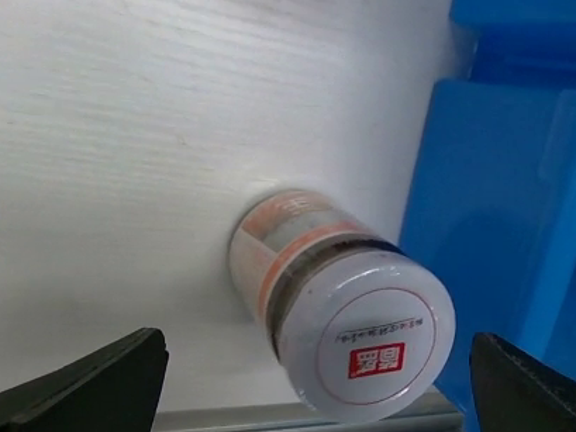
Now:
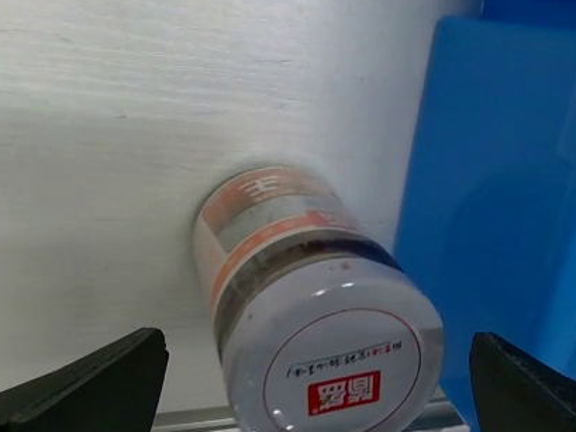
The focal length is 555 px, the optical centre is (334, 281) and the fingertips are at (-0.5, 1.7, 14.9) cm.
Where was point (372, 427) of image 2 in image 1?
[394, 394]
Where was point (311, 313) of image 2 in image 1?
[357, 290]
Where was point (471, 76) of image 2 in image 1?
[464, 125]
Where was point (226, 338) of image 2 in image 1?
[284, 313]
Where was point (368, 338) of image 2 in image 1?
[397, 314]
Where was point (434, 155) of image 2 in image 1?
[433, 188]
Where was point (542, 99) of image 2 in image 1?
[524, 140]
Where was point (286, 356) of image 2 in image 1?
[336, 325]
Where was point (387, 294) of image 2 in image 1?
[414, 278]
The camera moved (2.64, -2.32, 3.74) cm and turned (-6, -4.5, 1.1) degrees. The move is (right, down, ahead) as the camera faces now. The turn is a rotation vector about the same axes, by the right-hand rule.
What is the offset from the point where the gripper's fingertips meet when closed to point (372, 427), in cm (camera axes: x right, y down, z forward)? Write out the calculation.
Match in image 1: (394, 394)
Lens distortion: small
With the camera's turn undone = (394, 394) rotated by (6, 4.5, -1.1) degrees = (439, 334)
Disparity in y = 334 - 427 = -93 px
Pixels from centre = 334 - 281 = 53 px
Depth = (focal length * move down - pixels from centre * move ahead) / disparity = (555 * (-2.32) - 53 * 3.74) / (-93) = (-1287.6 - 198.22) / (-93) = -1485.82 / (-93) = 16.0 cm
Right of the camera = (x - centre x) * depth / focal length = (372 - 334) * 16.0 / 555 = 1.1 cm
Down from the camera = (y - centre y) * depth / focal length = (427 - 281) * 16.0 / 555 = 4.2 cm
Offset = (right, down, depth) - fingertips = (1.1, 4.2, 16.0) - (-0.5, 1.7, 14.9) = (1.6, 2.5, 1.1) cm
Would closing now pinch that exact spot? no
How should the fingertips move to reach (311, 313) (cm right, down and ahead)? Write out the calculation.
Match in image 1: (357, 290)
Lens distortion: small
With the camera's turn undone = (357, 290) rotated by (6, 4.5, -1.1) degrees = (401, 231)
Disparity in x = 401 - 311 = 90 px
Pixels from centre = 401 - 334 = 67 px
Depth = (focal length * move right - pixels from centre * move ahead) / disparity = (555 * 2.64 - 67 * 3.74) / 90 = (1465.2 - 250.58) / 90 = 1214.62 / 90 = 13.5 cm
Right of the camera = (x - centre x) * depth / focal length = (311 - 334) * 13.5 / 555 = -0.6 cm
Down from the camera = (y - centre y) * depth / focal length = (313 - 281) * 13.5 / 555 = 0.8 cm
Offset = (right, down, depth) - fingertips = (-0.6, 0.8, 13.5) - (-0.5, 1.7, 14.9) = (-0.1, -0.9, -1.4) cm
Would closing now pinch that exact spot? maybe
